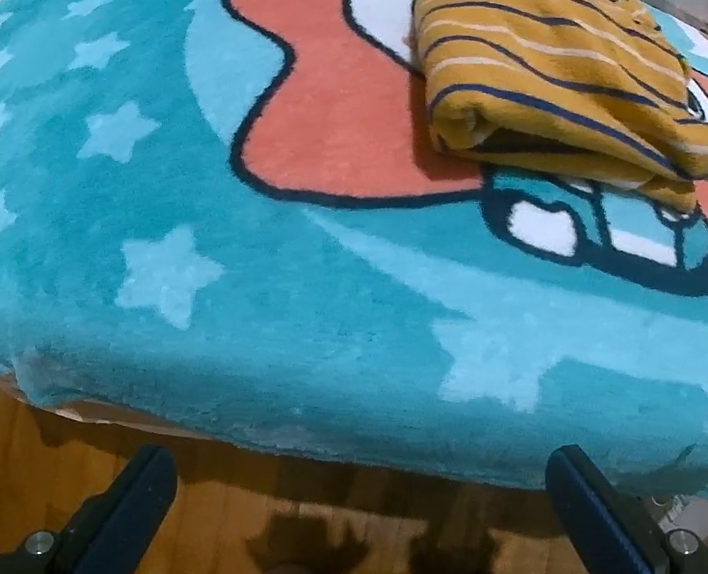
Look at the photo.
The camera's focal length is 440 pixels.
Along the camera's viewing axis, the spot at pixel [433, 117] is 19 cm out.
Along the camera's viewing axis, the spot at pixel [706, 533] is 74 cm out.
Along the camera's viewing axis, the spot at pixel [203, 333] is 18 cm out.
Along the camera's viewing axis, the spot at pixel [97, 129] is 23 cm out.
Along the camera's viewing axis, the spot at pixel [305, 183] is 21 cm out.
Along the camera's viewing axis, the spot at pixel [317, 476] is 83 cm out.
